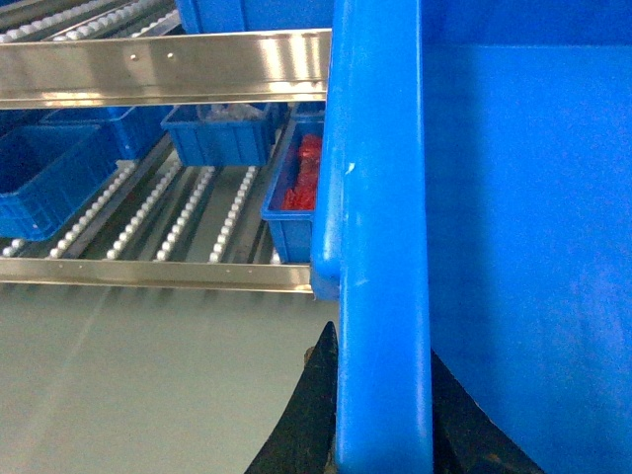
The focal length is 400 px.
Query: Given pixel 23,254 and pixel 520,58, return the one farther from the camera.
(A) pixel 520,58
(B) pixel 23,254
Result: (B) pixel 23,254
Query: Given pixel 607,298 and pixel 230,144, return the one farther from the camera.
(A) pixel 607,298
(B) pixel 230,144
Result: (B) pixel 230,144
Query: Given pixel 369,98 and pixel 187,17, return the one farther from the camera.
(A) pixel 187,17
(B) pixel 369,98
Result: (A) pixel 187,17
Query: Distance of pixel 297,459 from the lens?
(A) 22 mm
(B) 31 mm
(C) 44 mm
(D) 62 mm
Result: (D) 62 mm
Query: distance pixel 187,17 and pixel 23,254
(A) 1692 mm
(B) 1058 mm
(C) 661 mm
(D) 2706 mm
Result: (B) 1058 mm
